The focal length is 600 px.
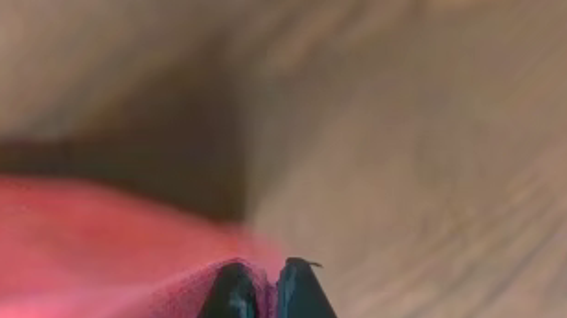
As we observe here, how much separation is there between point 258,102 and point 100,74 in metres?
0.093

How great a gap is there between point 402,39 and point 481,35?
49 mm

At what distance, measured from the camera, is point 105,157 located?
333 millimetres

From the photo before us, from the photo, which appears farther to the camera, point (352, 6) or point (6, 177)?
point (352, 6)

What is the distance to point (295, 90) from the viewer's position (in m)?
0.347

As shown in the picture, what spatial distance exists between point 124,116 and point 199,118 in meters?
0.043

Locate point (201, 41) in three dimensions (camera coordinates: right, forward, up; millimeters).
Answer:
(-49, 347, 70)

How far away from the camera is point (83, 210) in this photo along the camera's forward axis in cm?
28.7

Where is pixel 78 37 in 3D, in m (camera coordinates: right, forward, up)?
(-0.121, 0.342, 0.072)

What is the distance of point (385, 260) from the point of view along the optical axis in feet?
1.103

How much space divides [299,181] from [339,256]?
1.82 inches

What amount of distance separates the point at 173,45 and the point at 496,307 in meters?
0.232

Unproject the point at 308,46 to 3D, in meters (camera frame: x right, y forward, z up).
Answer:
(0.015, 0.351, 0.067)

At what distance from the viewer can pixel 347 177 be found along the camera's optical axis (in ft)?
1.119

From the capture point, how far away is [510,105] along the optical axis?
35.4 centimetres

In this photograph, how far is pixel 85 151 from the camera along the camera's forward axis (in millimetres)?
333

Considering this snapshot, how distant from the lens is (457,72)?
13.97 inches

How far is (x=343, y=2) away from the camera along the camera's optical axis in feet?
1.170

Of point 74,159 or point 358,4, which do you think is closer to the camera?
point 74,159

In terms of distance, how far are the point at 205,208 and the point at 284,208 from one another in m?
0.044
